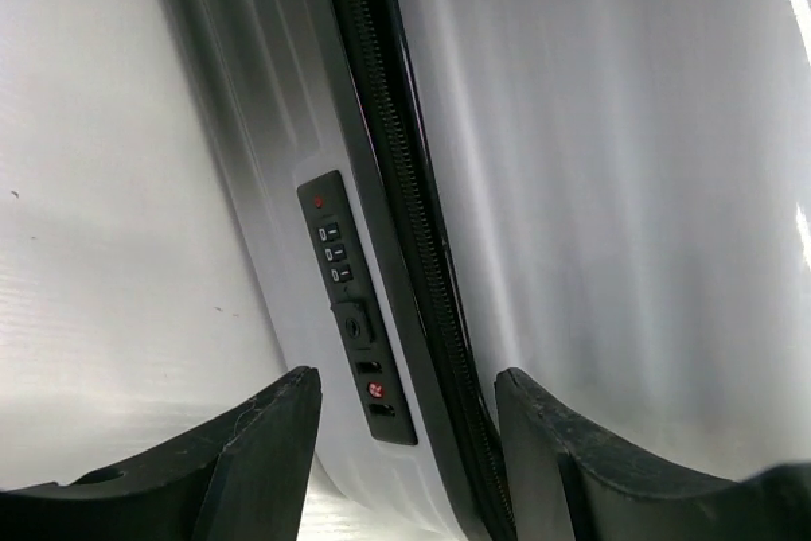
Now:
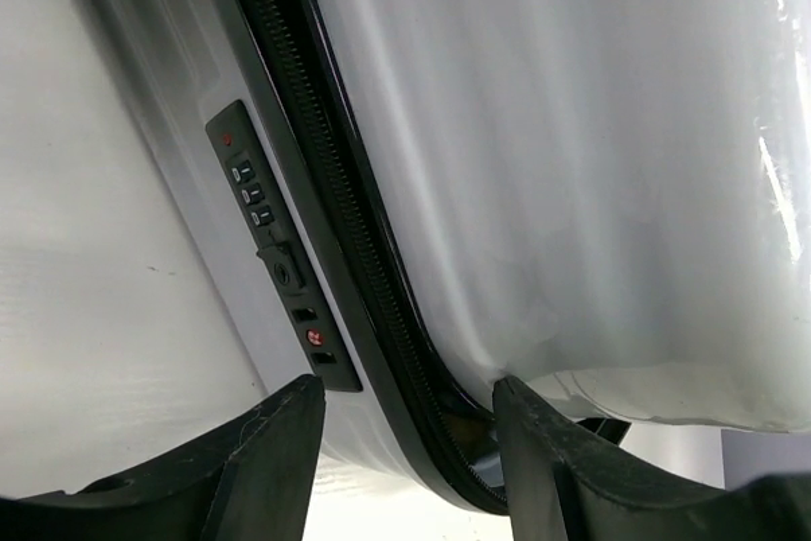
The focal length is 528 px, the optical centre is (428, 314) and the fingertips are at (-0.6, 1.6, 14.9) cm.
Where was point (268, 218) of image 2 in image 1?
[347, 276]
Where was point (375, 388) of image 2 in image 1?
[431, 439]
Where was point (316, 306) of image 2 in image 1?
[382, 360]
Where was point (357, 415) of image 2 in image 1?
[406, 467]
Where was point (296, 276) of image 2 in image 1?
[367, 331]
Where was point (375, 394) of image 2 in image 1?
[430, 445]
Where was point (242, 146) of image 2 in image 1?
[333, 210]
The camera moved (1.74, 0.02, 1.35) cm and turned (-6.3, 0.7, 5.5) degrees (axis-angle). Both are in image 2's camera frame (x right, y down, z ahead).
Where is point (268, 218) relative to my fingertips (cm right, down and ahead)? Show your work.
Match in image 1: (347, 276)
Lens distortion: small
Without the rotation = (347, 276) rotated by (6.3, -0.7, -5.5) degrees = (333, 225)
Parallax in x = 333 - 268 = 65 px
Pixels from centre = 333 - 428 = -95 px
Depth = (focal length × move right - pixels from centre × move ahead) / parallax = (528 × 1.74 - (-95) × 1.35) / 65 = (918.72 - (-128.25)) / 65 = 1046.97 / 65 = 16.1 cm
Right of the camera = (x - centre x) × depth / focal length = (268 - 428) × 16.1 / 528 = -4.9 cm
Down from the camera = (y - centre y) × depth / focal length = (218 - 314) × 16.1 / 528 = -2.9 cm
From the fingertips = (right, down, depth) - fingertips = (-4.9, -2.9, 16.1) - (-0.6, 1.6, 14.9) = (-4.3, -4.5, 1.2) cm
If I closed now, would that point be between the fingertips? no
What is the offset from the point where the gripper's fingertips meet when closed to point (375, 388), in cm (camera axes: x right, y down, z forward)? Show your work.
Match in image 1: (431, 439)
Lens distortion: small
Without the rotation = (431, 439) rotated by (6.3, -0.7, -5.5) degrees = (434, 379)
Parallax in x = 434 - 375 = 59 px
Pixels from centre = 434 - 428 = 6 px
Depth = (focal length × move right - pixels from centre × move ahead) / parallax = (528 × 1.74 - 6 × 1.35) / 59 = (918.72 - 8.1) / 59 = 910.62 / 59 = 15.4 cm
Right of the camera = (x - centre x) × depth / focal length = (375 - 428) × 15.4 / 528 = -1.5 cm
Down from the camera = (y - centre y) × depth / focal length = (388 - 314) × 15.4 / 528 = 2.2 cm
From the fingertips = (right, down, depth) - fingertips = (-1.5, 2.2, 15.4) - (-0.6, 1.6, 14.9) = (-0.9, 0.6, 0.5) cm
If I closed now, would that point be between the fingertips? yes
